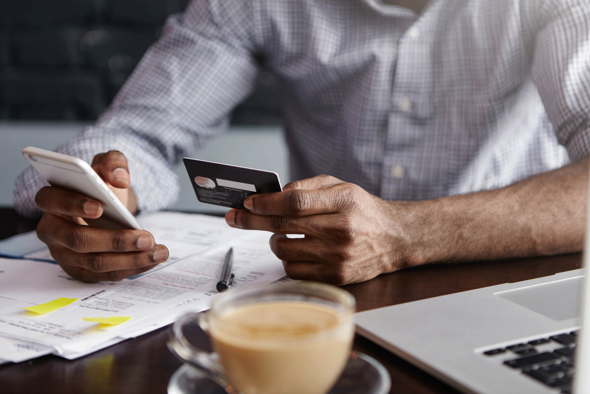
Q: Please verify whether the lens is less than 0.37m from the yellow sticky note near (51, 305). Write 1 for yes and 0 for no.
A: 0
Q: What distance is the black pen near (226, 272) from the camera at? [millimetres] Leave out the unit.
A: 719
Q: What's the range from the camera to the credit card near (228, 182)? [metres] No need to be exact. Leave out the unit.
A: 0.69
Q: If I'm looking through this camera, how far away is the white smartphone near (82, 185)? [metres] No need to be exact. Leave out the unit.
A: 0.71
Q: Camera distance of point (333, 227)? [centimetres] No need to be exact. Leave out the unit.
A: 70
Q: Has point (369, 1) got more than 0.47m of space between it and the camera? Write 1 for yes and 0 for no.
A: 1
